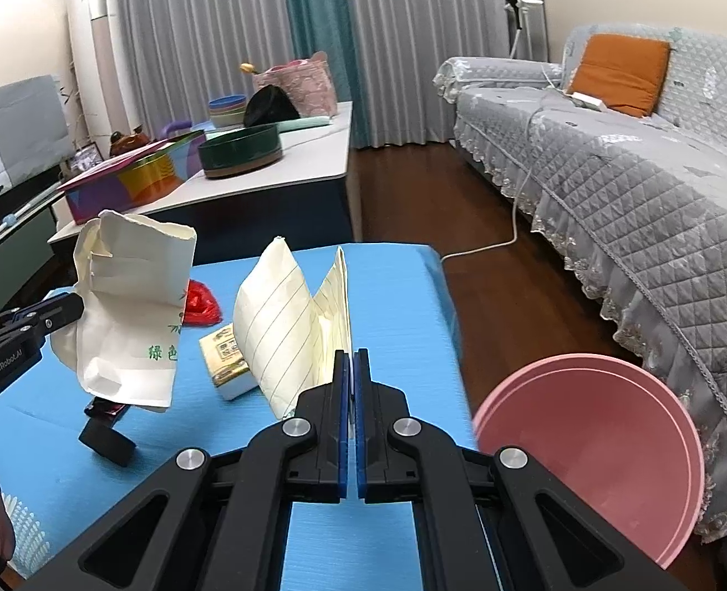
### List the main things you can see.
Sofa, cushion, pink tub, blue-covered table, papers, small box, curtains, white-topped table, gripper

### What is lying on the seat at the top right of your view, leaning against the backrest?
It's an orange cushion.

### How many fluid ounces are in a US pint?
16 US fluid ounces

### Would you say the pink round bin at column 594, row 441 lies more than 60 centimetres from where the camera is? Return a boolean.
false

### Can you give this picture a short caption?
A black gripper holds a folded piece of lined paper over a blue-covered table in a living room.

### How much distance separates the camera from the small yellow-white carton at column 228, row 358 (centimetres)? Round it. Say it as you would aloud.
twenty-eight centimetres

